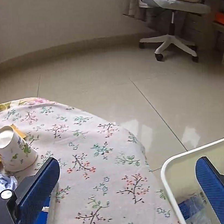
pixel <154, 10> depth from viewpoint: 130.8 centimeters
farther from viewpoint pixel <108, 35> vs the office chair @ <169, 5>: Pixel <108, 35>
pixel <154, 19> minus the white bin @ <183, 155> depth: 110.2 centimeters
